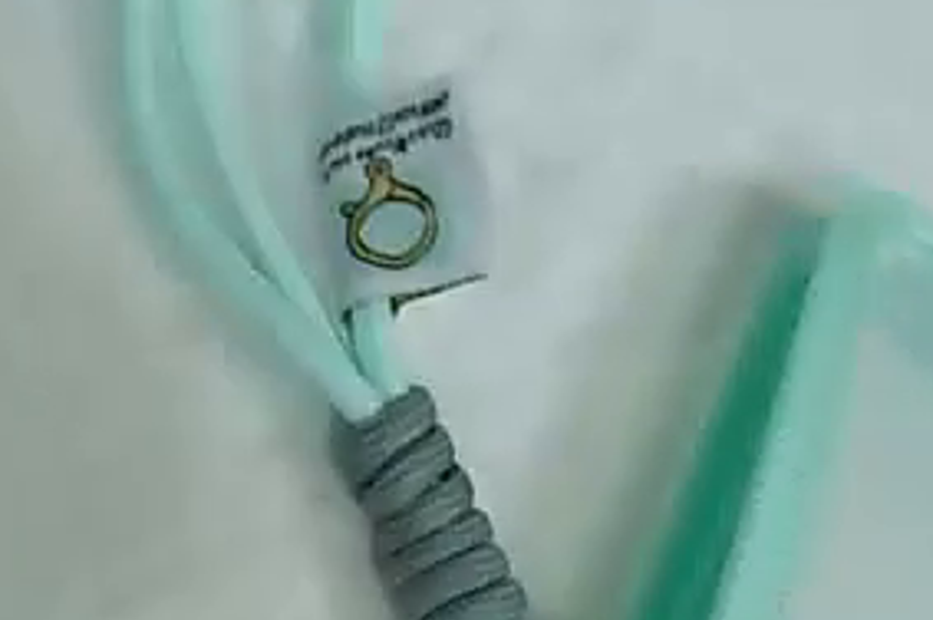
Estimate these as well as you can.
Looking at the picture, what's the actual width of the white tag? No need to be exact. 21 millimetres
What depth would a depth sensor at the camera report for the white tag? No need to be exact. 195 millimetres
